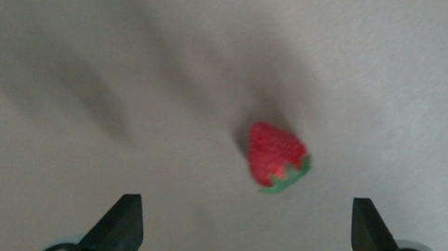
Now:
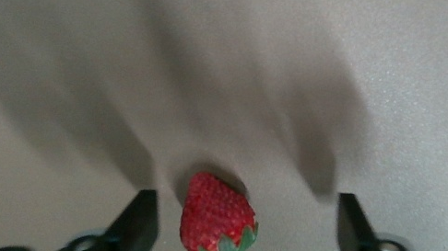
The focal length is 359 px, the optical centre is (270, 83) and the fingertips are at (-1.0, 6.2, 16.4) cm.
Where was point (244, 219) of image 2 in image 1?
[302, 149]
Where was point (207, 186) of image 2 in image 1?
[266, 129]
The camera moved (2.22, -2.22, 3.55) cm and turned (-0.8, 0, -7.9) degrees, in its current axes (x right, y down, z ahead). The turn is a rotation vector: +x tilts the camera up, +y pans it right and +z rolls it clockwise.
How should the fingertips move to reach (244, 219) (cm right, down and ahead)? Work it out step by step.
Match in image 1: (302, 149)
Lens distortion: small
Corrected for the turn = (302, 149) rotated by (0.8, 0, 7.9) degrees = (293, 148)
Parallax in y = 148 - 219 = -71 px
Pixels from centre = 148 - 83 = 65 px
Depth = (focal length * move down - pixels from centre * move ahead) / parallax = (359 * (-2.22) - 65 * 3.55) / (-71) = (-796.98 - 230.75) / (-71) = -1027.73 / (-71) = 14.5 cm
Right of the camera = (x - centre x) * depth / focal length = (244 - 270) * 14.5 / 359 = -1.1 cm
Down from the camera = (y - centre y) * depth / focal length = (219 - 83) * 14.5 / 359 = 5.5 cm
Offset = (right, down, depth) - fingertips = (-1.1, 5.5, 14.5) - (-1.0, 6.2, 16.4) = (-0.1, -0.7, -1.9) cm
Between the fingers? yes
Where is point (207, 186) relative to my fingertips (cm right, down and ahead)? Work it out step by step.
Match in image 1: (266, 129)
Lens distortion: small
Corrected for the turn = (266, 129) rotated by (0.8, 0, 7.9) degrees = (260, 123)
Parallax in y = 123 - 186 = -63 px
Pixels from centre = 123 - 83 = 40 px
Depth = (focal length * move down - pixels from centre * move ahead) / parallax = (359 * (-2.22) - 40 * 3.55) / (-63) = (-796.98 - 142) / (-63) = -938.98 / (-63) = 14.9 cm
Right of the camera = (x - centre x) * depth / focal length = (207 - 270) * 14.9 / 359 = -2.6 cm
Down from the camera = (y - centre y) * depth / focal length = (186 - 83) * 14.9 / 359 = 4.3 cm
Offset = (right, down, depth) - fingertips = (-2.6, 4.3, 14.9) - (-1.0, 6.2, 16.4) = (-1.6, -1.9, -1.5) cm
Between the fingers? no
